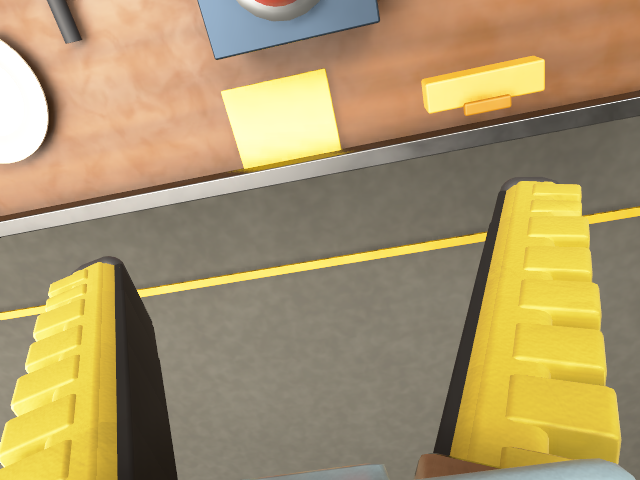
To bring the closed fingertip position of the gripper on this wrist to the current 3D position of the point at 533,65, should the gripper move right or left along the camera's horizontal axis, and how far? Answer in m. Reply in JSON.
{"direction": "right", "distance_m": 0.164}

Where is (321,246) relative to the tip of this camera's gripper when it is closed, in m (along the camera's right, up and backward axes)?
(0.007, -0.015, -1.399)

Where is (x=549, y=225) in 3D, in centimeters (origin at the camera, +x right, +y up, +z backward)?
(4.9, 0.3, -10.1)

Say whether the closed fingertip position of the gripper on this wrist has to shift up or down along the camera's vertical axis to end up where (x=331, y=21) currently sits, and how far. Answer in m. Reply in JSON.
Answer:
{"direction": "up", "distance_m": 0.181}

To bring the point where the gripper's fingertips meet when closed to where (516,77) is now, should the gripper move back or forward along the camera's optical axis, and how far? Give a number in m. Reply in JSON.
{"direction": "forward", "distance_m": 0.221}

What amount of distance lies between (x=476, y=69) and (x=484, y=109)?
0.034m

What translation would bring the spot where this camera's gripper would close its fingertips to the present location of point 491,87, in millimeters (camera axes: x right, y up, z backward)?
(135, 124, -225)

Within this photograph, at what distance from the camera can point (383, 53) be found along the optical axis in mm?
462

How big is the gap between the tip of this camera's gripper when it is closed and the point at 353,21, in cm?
29.9

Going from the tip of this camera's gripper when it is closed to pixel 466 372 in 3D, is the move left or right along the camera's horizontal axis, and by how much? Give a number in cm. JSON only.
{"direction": "right", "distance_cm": 2.6}

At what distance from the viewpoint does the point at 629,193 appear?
55.53 inches

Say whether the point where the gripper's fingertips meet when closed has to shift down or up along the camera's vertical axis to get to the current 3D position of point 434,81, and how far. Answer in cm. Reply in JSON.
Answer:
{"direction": "up", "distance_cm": 13.0}

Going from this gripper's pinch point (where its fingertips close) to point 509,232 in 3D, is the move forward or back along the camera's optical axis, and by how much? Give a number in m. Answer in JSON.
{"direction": "back", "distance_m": 0.037}

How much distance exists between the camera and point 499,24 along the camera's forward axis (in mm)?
446

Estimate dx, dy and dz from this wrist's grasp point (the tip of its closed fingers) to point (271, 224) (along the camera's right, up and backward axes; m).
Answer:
(-0.153, 0.056, -1.369)

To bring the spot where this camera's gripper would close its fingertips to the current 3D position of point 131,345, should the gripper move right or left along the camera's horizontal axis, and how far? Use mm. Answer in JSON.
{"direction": "left", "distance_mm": 40}

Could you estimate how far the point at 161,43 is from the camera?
46.6 cm

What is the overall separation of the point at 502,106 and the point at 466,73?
0.125ft

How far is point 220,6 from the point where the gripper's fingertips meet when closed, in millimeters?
313

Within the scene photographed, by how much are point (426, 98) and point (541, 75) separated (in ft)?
0.285
